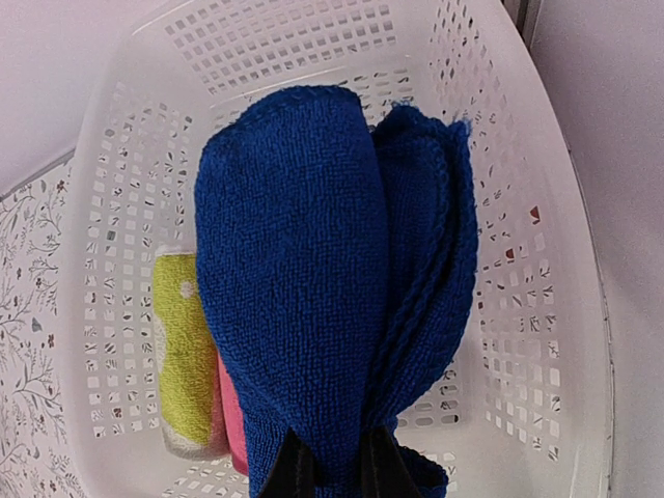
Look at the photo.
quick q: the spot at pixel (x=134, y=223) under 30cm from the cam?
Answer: yes
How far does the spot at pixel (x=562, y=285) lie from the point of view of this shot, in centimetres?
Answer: About 11.1cm.
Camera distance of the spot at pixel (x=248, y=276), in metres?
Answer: Estimated at 0.081m.
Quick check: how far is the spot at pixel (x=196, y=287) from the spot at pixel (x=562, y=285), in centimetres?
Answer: Approximately 18.1cm.
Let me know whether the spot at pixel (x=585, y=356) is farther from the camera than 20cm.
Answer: no
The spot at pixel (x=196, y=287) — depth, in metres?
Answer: I'd estimate 0.191m.
